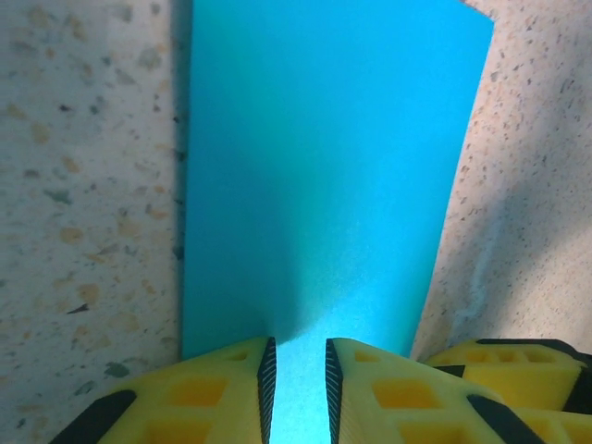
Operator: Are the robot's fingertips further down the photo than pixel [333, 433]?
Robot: No.
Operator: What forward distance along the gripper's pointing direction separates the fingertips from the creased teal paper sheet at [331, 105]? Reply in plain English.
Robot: Along the gripper's pointing direction, the creased teal paper sheet at [331, 105] lies ahead of the fingertips by 17 mm.
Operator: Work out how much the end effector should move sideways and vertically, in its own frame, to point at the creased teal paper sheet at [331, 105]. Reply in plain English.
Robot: The alignment correction needed for the creased teal paper sheet at [331, 105] in the gripper's frame is 6 mm right and 59 mm up.
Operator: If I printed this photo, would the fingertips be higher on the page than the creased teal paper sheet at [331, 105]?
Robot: No.
